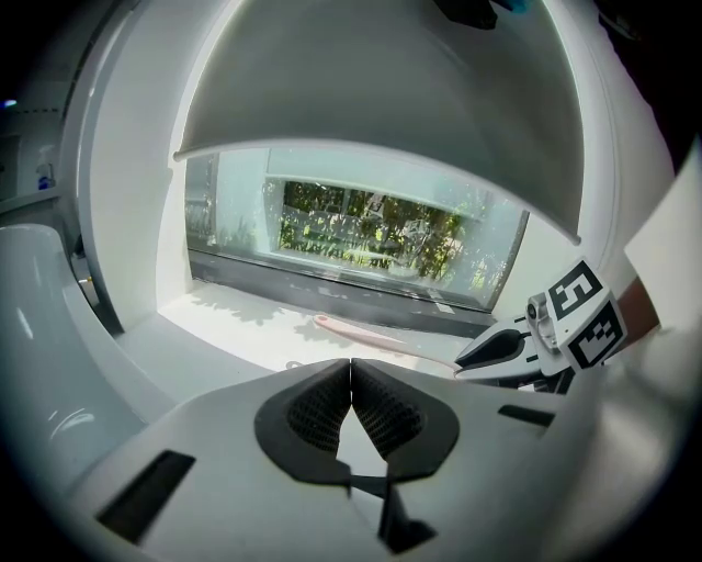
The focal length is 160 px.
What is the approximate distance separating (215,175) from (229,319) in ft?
1.912

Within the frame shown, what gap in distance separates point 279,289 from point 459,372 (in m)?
0.363

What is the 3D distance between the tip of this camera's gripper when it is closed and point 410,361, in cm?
21.0

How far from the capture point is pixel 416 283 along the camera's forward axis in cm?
51.7

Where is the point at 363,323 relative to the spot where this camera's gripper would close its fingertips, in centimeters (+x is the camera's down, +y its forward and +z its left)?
(4.2, 24.7, -1.9)

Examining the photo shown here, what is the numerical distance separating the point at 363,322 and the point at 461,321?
22.7 cm

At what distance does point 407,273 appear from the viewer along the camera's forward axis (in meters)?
0.529

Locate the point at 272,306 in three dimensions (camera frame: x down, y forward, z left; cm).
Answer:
(6.1, 35.0, 17.8)

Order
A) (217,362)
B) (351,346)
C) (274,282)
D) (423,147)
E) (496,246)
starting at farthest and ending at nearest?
(496,246), (274,282), (351,346), (217,362), (423,147)

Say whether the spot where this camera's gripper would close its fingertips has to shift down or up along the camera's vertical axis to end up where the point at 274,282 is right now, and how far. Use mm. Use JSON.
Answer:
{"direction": "up", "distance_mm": 47}

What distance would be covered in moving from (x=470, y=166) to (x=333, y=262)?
0.497m

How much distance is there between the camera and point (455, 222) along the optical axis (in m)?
0.458

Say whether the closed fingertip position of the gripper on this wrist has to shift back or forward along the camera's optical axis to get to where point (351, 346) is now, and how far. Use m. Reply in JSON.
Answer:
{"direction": "forward", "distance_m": 0.179}

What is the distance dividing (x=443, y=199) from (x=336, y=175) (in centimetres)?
34.5

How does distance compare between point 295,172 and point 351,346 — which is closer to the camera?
point 351,346

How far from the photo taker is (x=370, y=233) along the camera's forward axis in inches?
21.13

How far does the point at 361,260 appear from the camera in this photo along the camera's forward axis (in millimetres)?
571

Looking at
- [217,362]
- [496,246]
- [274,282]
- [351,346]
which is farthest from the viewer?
[496,246]

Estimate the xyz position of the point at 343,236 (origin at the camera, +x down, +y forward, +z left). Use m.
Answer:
(-0.151, 0.564, 0.026)

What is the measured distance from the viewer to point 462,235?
0.460 m

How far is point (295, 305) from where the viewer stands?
14.45 inches

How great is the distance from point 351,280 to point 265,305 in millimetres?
217

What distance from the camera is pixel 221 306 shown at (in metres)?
0.308

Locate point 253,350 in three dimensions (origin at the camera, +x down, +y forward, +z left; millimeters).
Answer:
(116, 235, 159)

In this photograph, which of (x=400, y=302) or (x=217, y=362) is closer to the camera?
(x=217, y=362)

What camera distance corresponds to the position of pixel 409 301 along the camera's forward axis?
386 mm

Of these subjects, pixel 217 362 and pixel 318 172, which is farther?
pixel 318 172
